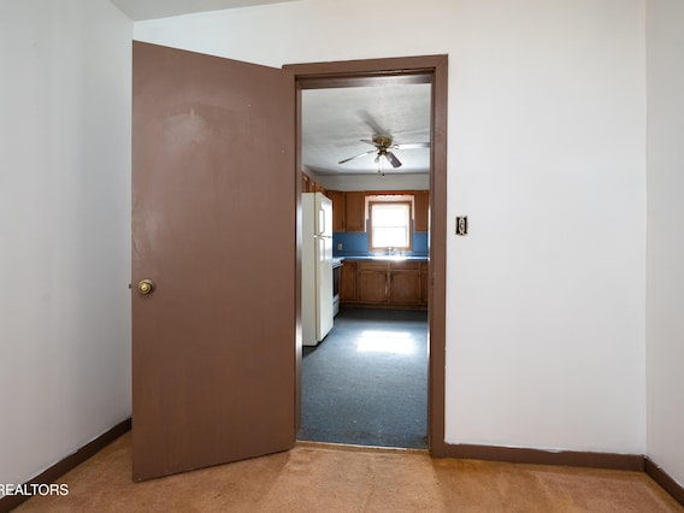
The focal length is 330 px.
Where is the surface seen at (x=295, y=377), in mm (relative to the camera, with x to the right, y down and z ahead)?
(-248, 653, 1807)

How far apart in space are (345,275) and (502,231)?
4402mm

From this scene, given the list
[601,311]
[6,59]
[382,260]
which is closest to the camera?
[6,59]

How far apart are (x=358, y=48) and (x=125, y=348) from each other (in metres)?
2.18

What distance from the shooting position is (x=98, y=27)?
5.92 feet

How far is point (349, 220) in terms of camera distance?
642 cm

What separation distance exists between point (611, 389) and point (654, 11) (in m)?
1.83

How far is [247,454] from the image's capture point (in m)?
1.72

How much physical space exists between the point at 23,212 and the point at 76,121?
1.77 ft

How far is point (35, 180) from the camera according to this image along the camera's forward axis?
4.94 feet

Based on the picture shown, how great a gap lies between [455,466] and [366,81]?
2.10 metres

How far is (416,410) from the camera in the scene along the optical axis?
228 cm

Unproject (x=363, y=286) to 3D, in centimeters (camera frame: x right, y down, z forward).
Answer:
(38, 53, 594)

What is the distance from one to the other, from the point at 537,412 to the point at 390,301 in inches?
164

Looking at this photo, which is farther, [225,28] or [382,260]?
[382,260]

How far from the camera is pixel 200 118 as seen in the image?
1.61 meters

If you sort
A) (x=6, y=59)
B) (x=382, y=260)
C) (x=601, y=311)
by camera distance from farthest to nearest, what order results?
(x=382, y=260)
(x=601, y=311)
(x=6, y=59)

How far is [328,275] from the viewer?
4105 mm

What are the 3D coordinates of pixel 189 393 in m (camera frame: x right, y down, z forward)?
(-0.74, 0.66, 1.63)

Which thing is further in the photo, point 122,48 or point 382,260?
point 382,260

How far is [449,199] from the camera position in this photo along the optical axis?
68.6 inches

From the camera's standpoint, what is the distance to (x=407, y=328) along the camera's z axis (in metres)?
4.56

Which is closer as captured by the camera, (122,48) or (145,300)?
(145,300)
